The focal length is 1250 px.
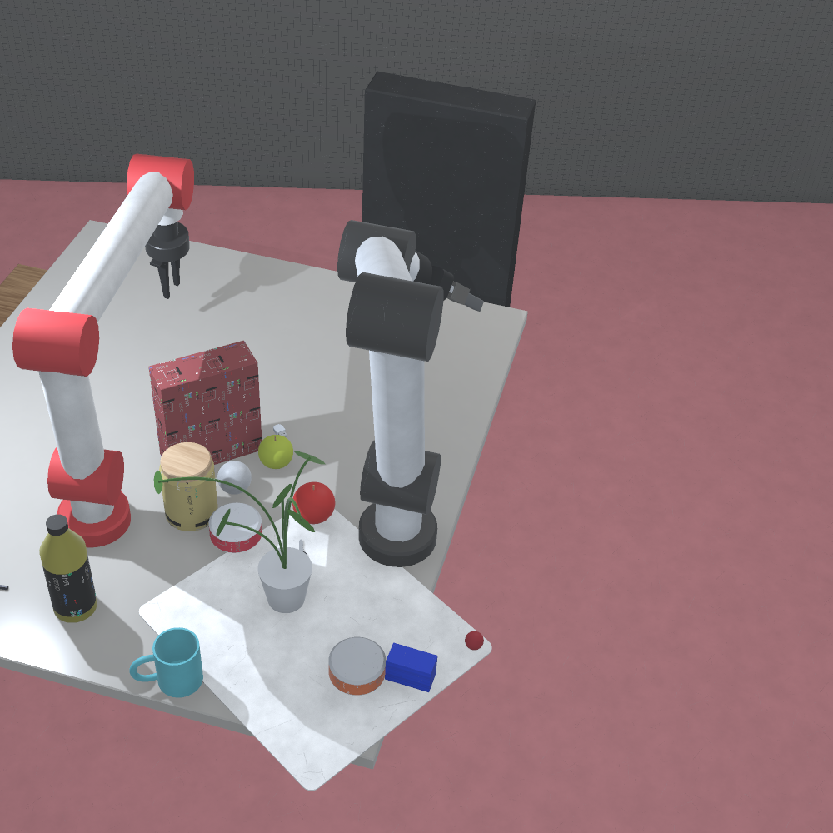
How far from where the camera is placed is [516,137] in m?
2.877

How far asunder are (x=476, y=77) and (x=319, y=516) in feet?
7.561

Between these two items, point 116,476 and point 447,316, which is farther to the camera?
point 447,316

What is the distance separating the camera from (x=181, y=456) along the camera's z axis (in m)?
1.991

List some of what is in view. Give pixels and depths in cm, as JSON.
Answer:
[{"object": "bottle", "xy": [67, 571], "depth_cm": 182.7}, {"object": "ball", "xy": [474, 640], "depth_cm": 188.3}]

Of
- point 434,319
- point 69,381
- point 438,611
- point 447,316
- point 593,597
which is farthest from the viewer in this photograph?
point 593,597

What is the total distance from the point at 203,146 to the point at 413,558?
2.476 metres

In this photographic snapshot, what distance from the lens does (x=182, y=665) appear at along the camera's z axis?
1766 mm

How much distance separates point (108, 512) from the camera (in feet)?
6.611

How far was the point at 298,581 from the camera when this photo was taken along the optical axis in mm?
1887

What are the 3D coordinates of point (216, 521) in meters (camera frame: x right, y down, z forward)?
(-0.322, 0.170, 2.019)

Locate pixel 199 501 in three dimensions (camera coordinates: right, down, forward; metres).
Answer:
(-0.348, 0.135, 2.002)

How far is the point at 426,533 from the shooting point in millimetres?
2022

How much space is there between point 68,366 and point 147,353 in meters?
0.626

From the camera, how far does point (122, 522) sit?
2016mm

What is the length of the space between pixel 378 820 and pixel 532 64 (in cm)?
240.8

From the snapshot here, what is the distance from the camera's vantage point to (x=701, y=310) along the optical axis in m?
3.838

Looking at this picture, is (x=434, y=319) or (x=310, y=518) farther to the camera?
(x=310, y=518)
